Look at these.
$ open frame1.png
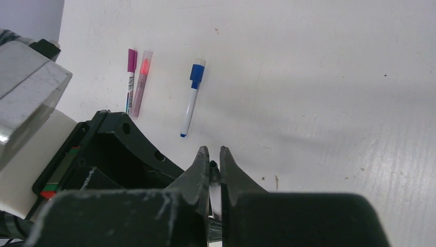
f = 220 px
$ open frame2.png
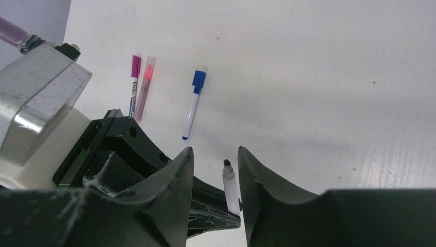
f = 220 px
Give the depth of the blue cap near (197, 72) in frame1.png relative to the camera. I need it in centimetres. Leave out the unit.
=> 30.6
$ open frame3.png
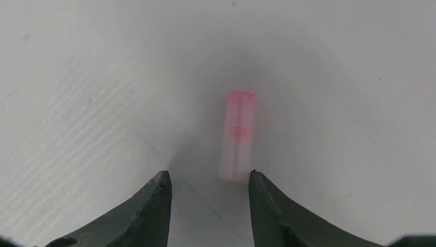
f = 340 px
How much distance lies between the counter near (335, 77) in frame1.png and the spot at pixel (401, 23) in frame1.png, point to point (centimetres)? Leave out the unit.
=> 7.0
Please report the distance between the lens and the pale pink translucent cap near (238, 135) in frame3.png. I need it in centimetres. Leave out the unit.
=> 15.6
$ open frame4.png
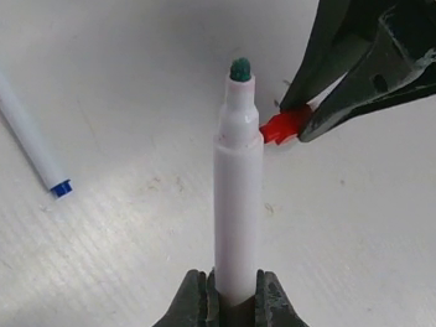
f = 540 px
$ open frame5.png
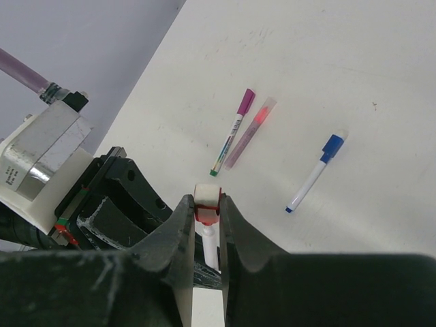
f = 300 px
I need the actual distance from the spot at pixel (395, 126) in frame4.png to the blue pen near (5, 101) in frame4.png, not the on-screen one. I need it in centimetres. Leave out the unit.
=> 23.3
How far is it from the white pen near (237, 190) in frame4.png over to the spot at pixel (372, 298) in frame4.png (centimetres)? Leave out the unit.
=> 23.4
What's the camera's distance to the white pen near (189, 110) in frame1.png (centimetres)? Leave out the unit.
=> 32.2
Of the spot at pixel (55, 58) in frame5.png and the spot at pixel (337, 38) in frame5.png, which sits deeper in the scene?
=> spot at pixel (55, 58) in frame5.png
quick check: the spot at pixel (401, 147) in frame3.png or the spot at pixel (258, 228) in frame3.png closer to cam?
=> spot at pixel (258, 228) in frame3.png
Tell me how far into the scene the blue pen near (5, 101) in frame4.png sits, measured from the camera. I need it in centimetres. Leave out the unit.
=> 22.8
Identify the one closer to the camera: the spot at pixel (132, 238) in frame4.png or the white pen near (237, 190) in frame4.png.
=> white pen near (237, 190) in frame4.png
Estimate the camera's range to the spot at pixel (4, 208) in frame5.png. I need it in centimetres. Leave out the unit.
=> 20.7
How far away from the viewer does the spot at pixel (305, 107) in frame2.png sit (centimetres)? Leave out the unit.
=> 25.6
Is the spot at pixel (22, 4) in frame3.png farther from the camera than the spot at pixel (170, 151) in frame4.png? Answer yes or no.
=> No
